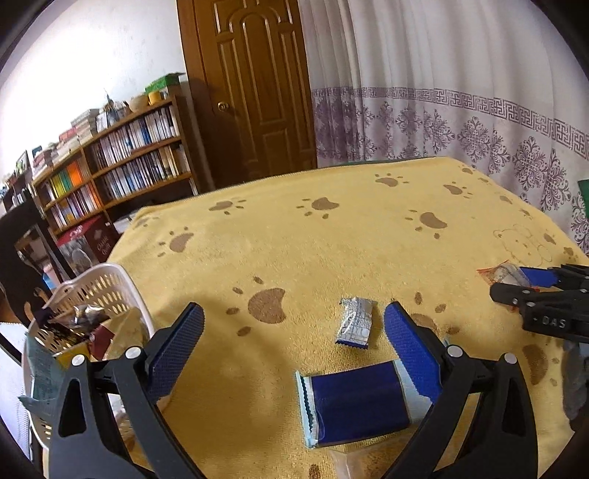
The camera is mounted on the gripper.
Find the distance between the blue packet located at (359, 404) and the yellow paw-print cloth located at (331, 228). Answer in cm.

roughly 21.7 centimetres

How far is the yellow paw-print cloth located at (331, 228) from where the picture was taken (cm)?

roughly 29.4 centimetres

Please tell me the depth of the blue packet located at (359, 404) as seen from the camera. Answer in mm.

roughly 113 millimetres

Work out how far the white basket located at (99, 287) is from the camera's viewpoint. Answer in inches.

roughly 6.5 inches

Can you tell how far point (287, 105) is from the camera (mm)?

roughly 1384 millimetres

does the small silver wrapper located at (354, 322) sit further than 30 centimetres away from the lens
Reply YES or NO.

NO

